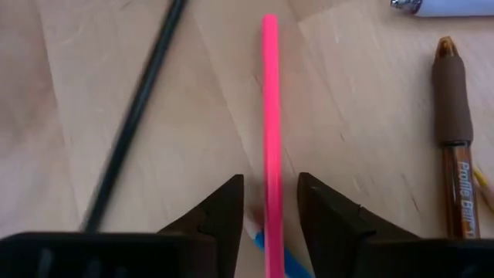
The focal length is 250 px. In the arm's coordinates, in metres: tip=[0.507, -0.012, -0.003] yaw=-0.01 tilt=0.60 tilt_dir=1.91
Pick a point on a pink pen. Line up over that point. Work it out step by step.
Pink pen: at (273, 225)
Spot straight below the gripper: (272, 185)
Error right in the picture ≈ 0.001 m
Error up in the picture ≈ -0.015 m
Picture right, in the arm's axes = (cos(yaw), sin(yaw)) = (cos(-0.01), sin(-0.01)) = (1.000, -0.010)
Picture up, in the arm's axes = (-sin(yaw), cos(yaw)) = (0.010, 1.000)
Move = error right * picture right + error up * picture up = 0.001 * (1.000, -0.010) + (-0.015) * (0.010, 1.000) = (0.001, -0.015) m
Goal = tip + move = (0.507, -0.012) + (0.001, -0.015) = (0.508, -0.027) m
Length of the move = sqrt(0.001^2 + (-0.015)^2) = 0.015 m
Lined up before the move (within 0.02 m)? 0.015 < 0.02, so yes
